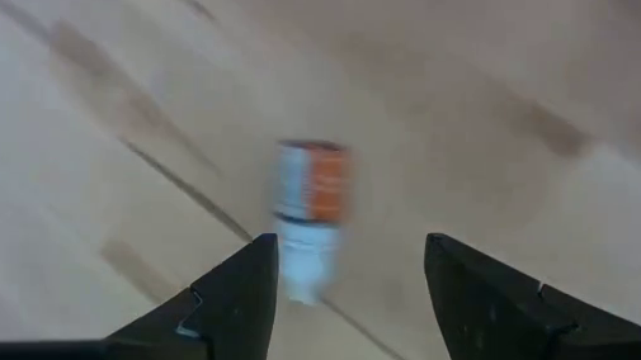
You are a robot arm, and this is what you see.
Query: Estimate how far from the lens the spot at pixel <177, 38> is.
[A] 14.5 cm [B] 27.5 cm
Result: A
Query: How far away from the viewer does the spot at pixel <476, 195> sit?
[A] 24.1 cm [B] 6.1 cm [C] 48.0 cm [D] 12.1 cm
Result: D
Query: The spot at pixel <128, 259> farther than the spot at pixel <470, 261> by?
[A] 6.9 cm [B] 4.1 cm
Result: A
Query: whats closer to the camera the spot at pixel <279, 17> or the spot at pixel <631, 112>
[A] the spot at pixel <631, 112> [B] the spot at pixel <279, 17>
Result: A
